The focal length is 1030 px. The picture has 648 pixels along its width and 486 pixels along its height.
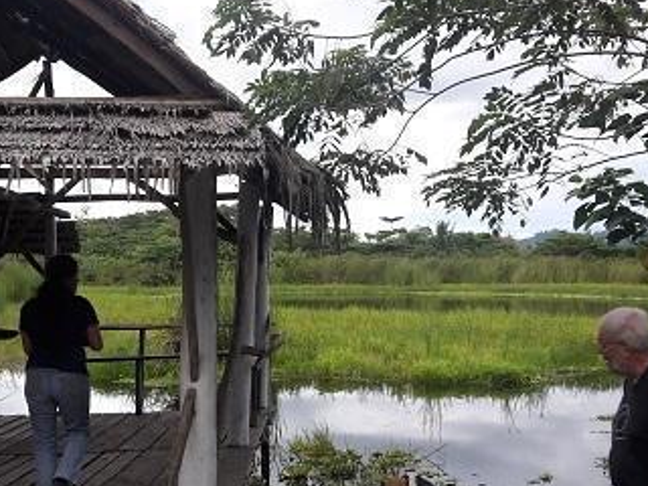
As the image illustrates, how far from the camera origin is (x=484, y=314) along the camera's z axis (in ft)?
86.7

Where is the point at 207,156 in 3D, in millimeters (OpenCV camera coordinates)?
(-563, -414, 4970)

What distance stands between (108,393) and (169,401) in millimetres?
2013

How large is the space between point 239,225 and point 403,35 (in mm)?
2943

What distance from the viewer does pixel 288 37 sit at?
575cm

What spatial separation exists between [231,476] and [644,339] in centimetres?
337

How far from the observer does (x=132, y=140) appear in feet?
16.5

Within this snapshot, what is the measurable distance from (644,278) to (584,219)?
48831 millimetres

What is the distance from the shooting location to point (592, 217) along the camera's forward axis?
15.3 ft

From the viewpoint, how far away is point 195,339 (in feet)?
18.1

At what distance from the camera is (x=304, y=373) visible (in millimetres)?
18934

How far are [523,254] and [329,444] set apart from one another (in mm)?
49962

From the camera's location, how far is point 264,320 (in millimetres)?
9133

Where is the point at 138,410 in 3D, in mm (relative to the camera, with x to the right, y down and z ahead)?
(-1753, 1580, 9596)

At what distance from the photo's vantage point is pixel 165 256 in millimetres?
41259

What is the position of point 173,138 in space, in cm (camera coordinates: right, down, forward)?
(-75, -51, 507)

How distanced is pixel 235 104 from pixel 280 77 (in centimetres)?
71

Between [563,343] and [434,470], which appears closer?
[434,470]

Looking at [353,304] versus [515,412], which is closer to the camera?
[515,412]

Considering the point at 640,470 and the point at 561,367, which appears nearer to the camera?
the point at 640,470

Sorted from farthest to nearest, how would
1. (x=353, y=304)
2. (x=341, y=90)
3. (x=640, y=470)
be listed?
(x=353, y=304)
(x=341, y=90)
(x=640, y=470)

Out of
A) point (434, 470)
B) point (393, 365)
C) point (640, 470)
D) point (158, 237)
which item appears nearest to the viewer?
point (640, 470)

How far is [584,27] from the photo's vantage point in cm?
534
